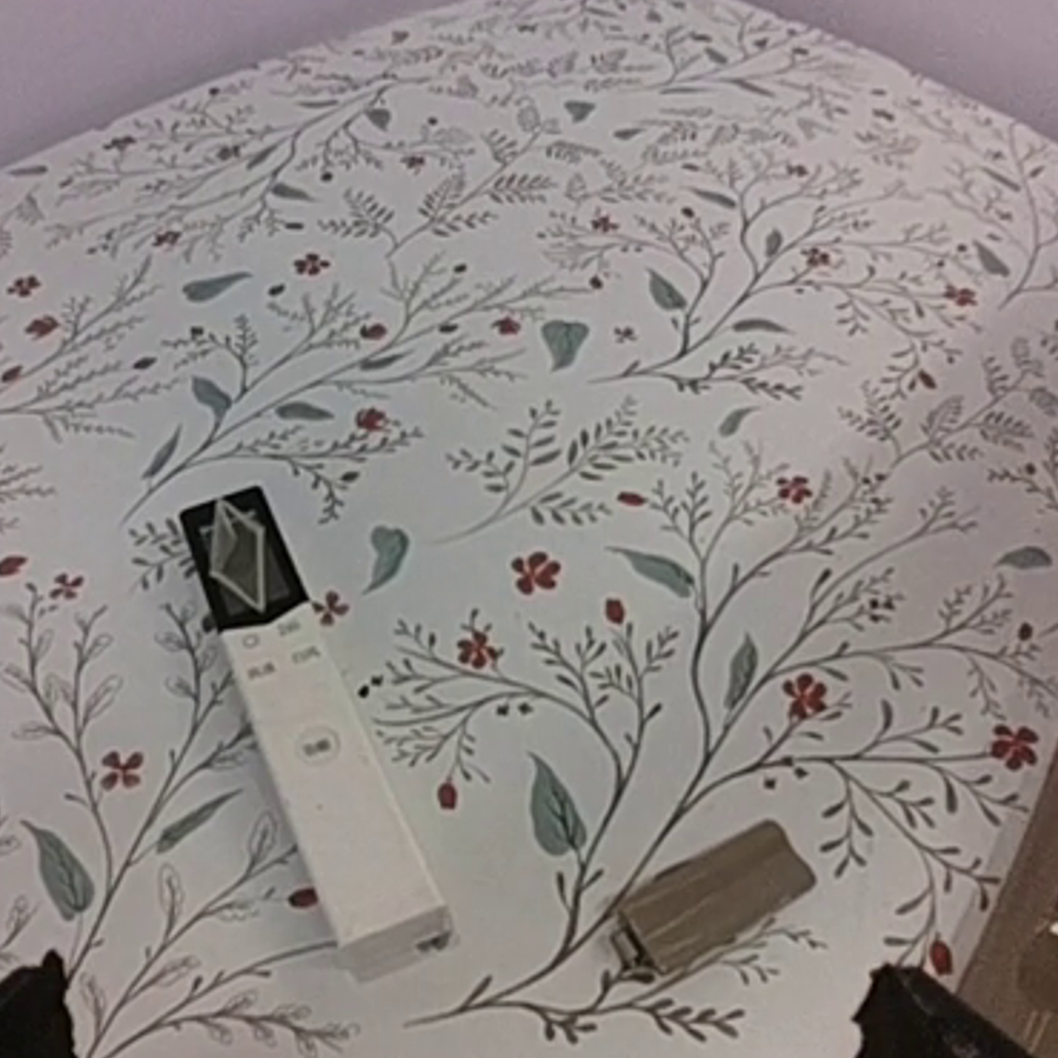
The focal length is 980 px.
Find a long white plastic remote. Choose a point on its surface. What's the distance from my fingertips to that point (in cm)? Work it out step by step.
Where the fingertips would meet: at (466, 1031), depth ≈ 9.4 cm
Long white plastic remote: at (373, 882), depth ≈ 22.7 cm
Ahead = object depth - fingertip depth = 22.7 - 9.4 = 13.3 cm
Right of the fingertips ≈ -2.2 cm
Down from the fingertips ≈ 3.2 cm
Total distance = √(ahead² + right² + down²) = √(13.3² + (-2.2)² + 3.2²) = 13.9 cm
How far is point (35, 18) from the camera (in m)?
0.484
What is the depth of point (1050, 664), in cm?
29.2
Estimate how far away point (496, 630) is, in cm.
30.4
